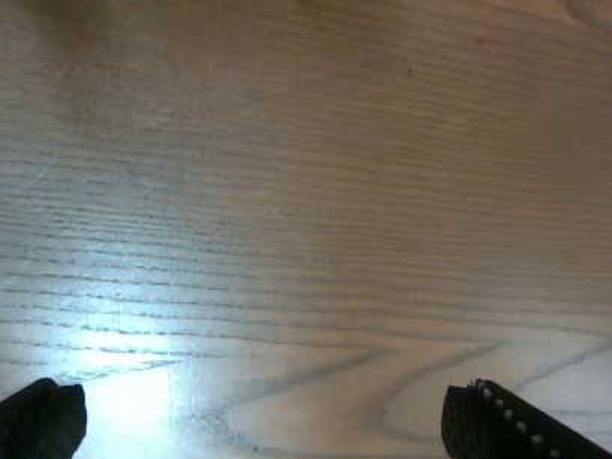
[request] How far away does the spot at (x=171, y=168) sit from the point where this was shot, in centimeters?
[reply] 19.5
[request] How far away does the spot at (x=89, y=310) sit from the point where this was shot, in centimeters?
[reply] 20.1
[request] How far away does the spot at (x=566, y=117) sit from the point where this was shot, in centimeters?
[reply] 26.7
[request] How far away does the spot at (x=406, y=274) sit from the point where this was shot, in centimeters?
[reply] 26.1
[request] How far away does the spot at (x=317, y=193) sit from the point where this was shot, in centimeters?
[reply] 22.5
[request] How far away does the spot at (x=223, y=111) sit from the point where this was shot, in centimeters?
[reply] 19.6
